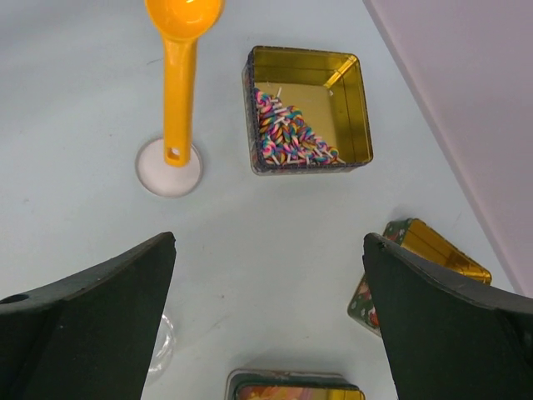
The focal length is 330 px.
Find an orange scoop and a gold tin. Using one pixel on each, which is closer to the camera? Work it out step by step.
Orange scoop: pixel (181, 21), depth ≈ 23.8 cm
Gold tin: pixel (321, 82), depth ≈ 52.7 cm
Compare the depths: 23.8 < 52.7
Closer to the camera: orange scoop
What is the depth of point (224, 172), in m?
0.458
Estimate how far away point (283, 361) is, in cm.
44.2
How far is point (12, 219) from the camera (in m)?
0.376
